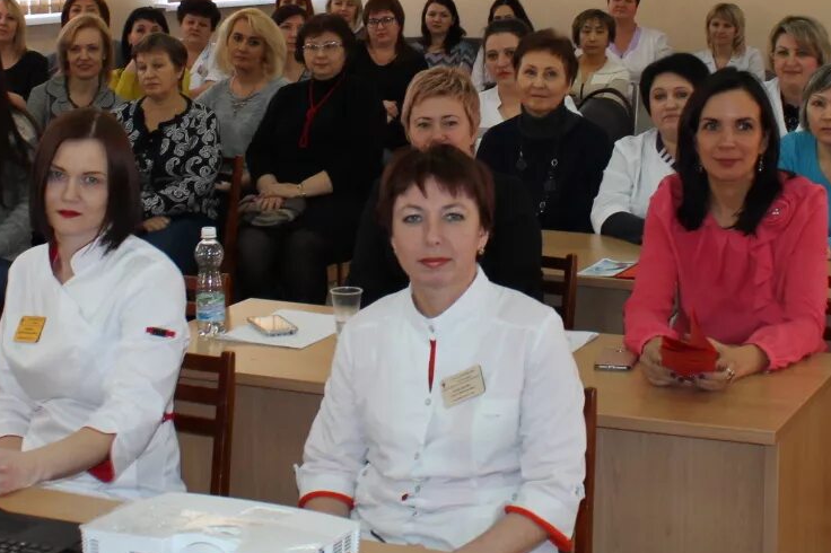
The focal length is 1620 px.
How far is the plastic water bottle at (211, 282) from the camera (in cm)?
391.0
